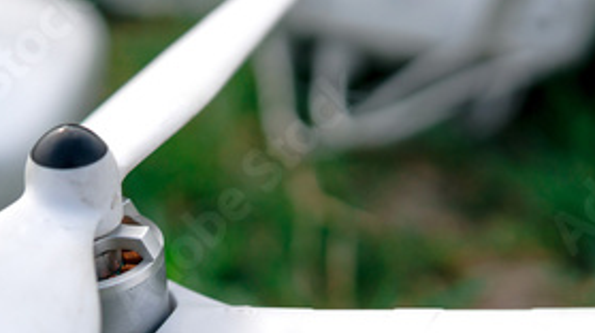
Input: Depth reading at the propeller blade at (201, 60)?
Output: 17.0 inches.
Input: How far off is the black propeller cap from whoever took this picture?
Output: 14.5 inches.
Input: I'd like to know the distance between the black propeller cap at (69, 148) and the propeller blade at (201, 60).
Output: 2.9 inches.
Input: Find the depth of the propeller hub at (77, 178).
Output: 14.4 inches.
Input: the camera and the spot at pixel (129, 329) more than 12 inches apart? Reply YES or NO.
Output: YES.
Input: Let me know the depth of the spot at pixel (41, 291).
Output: 13.9 inches.
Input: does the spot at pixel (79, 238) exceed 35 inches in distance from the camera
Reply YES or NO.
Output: NO.
